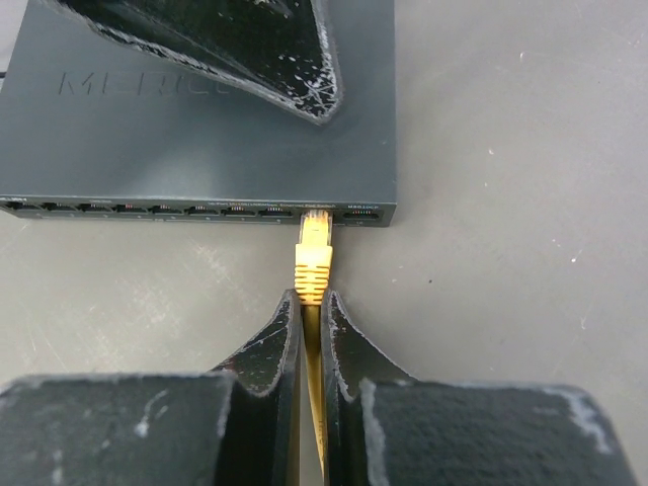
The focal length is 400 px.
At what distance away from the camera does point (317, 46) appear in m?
0.114

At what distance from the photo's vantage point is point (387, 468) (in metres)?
0.030

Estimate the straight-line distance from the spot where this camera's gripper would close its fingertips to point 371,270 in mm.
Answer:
26

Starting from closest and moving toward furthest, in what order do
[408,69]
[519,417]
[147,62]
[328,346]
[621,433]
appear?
[519,417]
[328,346]
[621,433]
[147,62]
[408,69]

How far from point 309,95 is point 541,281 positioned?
112mm

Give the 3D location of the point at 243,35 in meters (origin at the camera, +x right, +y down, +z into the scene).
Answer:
(-0.022, -0.058, 0.109)

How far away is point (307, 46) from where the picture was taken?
0.372ft

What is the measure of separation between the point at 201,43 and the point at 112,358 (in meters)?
0.120

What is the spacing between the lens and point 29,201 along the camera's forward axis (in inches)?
5.93

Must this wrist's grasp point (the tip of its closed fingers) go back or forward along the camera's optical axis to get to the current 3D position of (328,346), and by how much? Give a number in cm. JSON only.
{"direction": "back", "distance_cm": 5.4}

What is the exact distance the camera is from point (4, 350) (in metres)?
0.156

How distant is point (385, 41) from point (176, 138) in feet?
0.296

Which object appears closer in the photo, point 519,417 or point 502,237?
point 519,417

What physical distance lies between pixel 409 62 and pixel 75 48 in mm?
145

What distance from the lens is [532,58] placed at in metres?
0.182

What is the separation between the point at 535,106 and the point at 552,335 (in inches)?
3.94

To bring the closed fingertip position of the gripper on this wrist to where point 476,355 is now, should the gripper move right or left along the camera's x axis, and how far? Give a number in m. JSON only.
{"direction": "right", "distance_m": 0.060}

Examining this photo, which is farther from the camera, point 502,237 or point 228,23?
point 502,237

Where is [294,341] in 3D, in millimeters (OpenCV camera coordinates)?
(-7, 24, 99)

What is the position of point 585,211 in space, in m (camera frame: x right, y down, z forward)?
(0.107, -0.014, 0.161)

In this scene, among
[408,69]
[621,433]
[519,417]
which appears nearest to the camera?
[519,417]

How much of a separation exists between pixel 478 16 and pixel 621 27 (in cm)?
6.6

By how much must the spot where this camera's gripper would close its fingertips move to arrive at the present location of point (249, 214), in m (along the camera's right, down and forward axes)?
(-0.026, -0.033, 0.009)

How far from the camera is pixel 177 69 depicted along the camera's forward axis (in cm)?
15.7

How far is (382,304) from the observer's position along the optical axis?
154mm

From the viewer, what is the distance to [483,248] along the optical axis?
0.158 meters

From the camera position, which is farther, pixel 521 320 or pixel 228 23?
pixel 521 320
